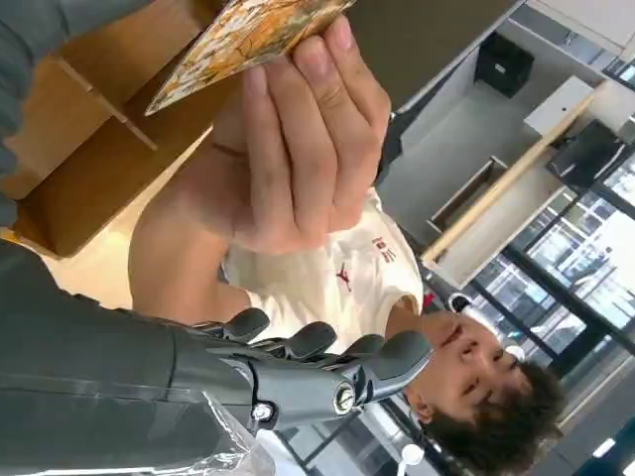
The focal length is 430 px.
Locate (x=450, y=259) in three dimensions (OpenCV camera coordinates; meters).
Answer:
(0.736, 0.118, 2.405)

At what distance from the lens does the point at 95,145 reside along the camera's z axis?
11.02 inches

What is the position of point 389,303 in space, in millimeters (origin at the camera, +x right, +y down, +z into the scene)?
(124, 115, 752)

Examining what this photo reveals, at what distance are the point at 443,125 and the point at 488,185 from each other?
0.516 meters

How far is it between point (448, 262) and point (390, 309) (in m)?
1.752

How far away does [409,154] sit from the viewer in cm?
262.3

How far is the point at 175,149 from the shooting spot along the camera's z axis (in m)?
0.266

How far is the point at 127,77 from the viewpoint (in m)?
0.276

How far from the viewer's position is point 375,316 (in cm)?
74.3

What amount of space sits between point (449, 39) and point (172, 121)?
182 millimetres

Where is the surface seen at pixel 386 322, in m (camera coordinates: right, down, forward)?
(0.119, 0.147, 0.749)

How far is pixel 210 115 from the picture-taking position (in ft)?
0.880

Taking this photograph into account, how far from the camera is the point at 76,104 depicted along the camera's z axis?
0.267 meters

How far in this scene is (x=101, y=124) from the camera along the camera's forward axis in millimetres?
282

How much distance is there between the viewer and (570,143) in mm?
2472
